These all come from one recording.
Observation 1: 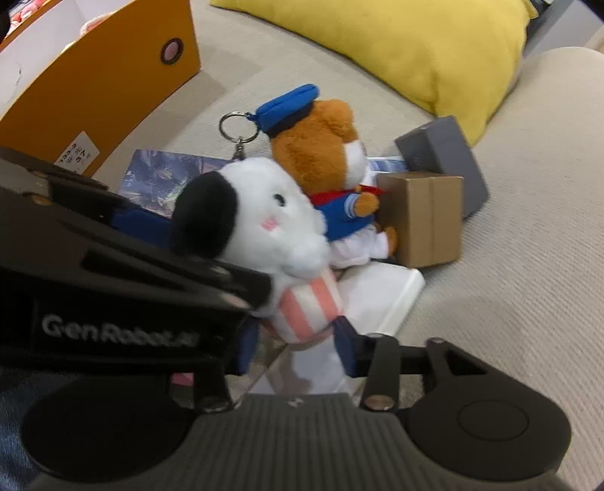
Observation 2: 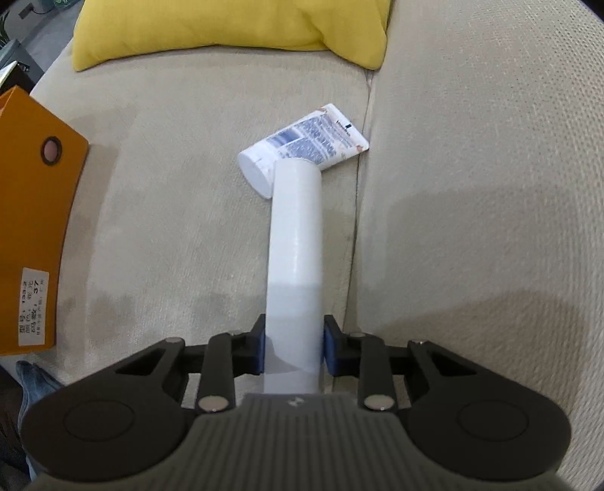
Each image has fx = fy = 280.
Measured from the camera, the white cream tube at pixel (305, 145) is 19.6cm away.
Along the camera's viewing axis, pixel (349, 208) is 21.9cm out.
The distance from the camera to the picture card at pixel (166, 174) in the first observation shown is 18.7cm.
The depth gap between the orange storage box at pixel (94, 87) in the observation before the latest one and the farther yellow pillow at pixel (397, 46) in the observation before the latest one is 9.3cm.
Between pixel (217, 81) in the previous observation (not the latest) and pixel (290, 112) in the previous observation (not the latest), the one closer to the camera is pixel (290, 112) in the previous observation (not the latest).
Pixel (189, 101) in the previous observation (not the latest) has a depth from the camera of 23.4cm.
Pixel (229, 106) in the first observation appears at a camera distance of 23.8cm.
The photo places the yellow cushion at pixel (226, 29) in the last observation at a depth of 22.6cm.
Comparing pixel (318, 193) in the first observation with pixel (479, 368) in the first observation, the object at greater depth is pixel (318, 193) in the first observation.
